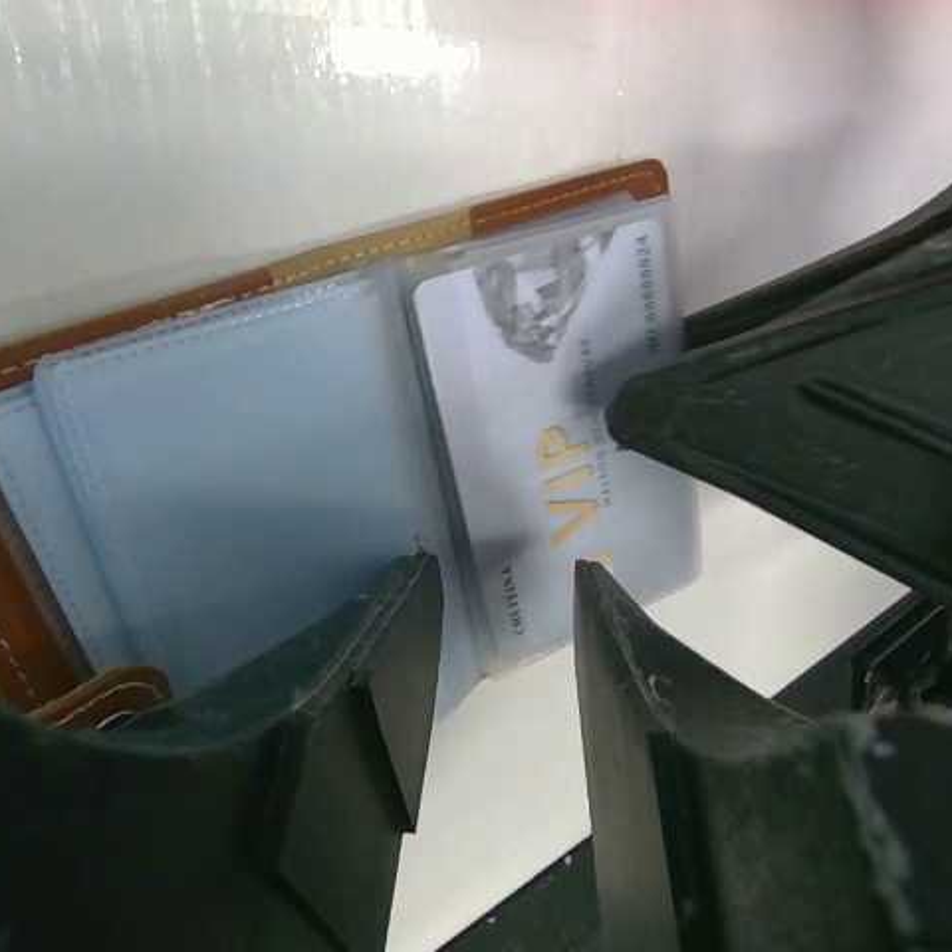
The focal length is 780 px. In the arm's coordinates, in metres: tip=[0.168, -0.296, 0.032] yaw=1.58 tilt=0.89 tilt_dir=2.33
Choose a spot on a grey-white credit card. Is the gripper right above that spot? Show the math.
Grey-white credit card: pixel (558, 417)
Going straight down, the gripper lands at: (462, 547)
Offset right in the image ≈ 0.024 m
Offset up in the image ≈ 0.024 m
Image right, in the arm's axes = (cos(yaw), sin(yaw)) = (cos(1.58), sin(1.58)) = (-0.009, 1.000)
Image up, in the arm's axes = (-sin(yaw), cos(yaw)) = (-1.000, -0.009)
Move = offset right × image right + offset up × image up = 0.024 × (-0.009, 1.000) + 0.024 × (-1.000, -0.009) = (-0.024, 0.024) m
Goal = tip + move = (0.168, -0.296) + (-0.024, 0.024) = (0.144, -0.272) m
Length of the move = √((-0.024)² + 0.024²) = 0.034 m
Lined up (within 0.02 m)? 0.034 ≥ 0.02, so no
